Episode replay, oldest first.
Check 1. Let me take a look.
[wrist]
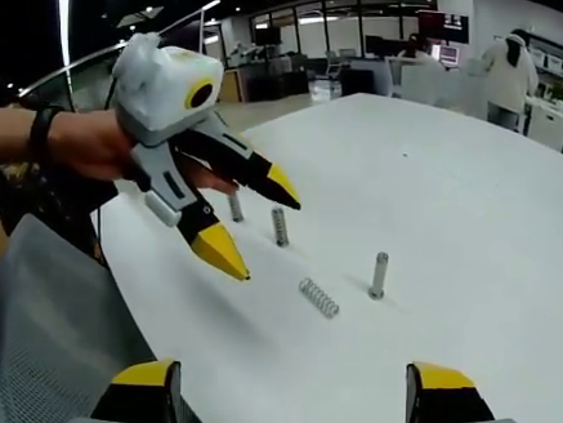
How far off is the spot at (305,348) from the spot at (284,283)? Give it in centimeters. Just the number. 9
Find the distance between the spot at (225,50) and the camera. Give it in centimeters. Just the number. 533
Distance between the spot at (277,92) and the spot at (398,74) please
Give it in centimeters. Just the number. 307
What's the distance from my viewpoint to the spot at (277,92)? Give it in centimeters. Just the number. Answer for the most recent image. 492
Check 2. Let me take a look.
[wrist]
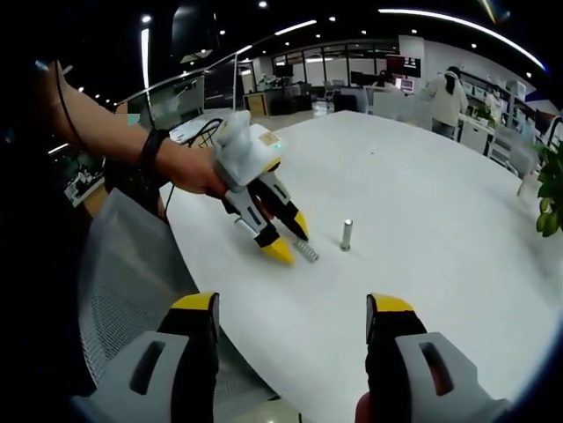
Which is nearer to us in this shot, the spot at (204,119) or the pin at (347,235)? pin at (347,235)
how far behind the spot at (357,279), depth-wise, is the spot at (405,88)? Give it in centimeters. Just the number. 194
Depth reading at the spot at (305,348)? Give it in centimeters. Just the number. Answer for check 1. 23
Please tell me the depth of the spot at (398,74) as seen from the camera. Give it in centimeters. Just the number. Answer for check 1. 225
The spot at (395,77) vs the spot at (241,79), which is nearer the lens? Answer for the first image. spot at (395,77)
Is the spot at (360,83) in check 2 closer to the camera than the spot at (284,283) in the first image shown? Nope
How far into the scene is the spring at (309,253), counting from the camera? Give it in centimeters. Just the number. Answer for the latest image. 28
